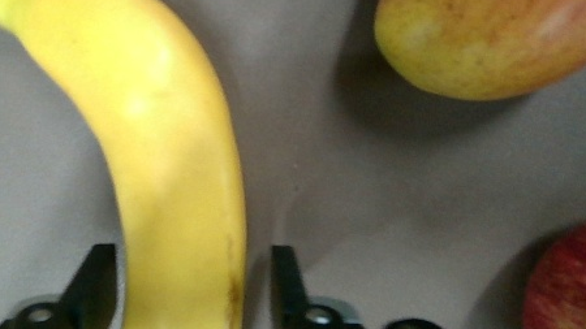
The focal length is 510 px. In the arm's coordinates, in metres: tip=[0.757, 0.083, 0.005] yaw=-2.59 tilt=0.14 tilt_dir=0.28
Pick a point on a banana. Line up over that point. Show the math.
Banana: at (154, 131)
Going straight down, the gripper lands at: (191, 288)
Gap right in the image ≈ -0.002 m
Gap up in the image ≈ 0.055 m
Image right, in the arm's axes = (cos(yaw), sin(yaw)) = (cos(-2.59), sin(-2.59)) = (-0.852, -0.524)
Image up, in the arm's axes = (-sin(yaw), cos(yaw)) = (0.524, -0.852)
Move = gap right * image right + gap up * image up = -0.002 * (-0.852, -0.524) + 0.055 * (0.524, -0.852) = (0.031, -0.046) m
New position = tip + move = (0.757, 0.083) + (0.031, -0.046) = (0.788, 0.037) m
Length of the move = sqrt(0.031^2 + (-0.046)^2) = 0.055 m
Lined up already (within 0.02 m)? 0.055 >= 0.02, so no
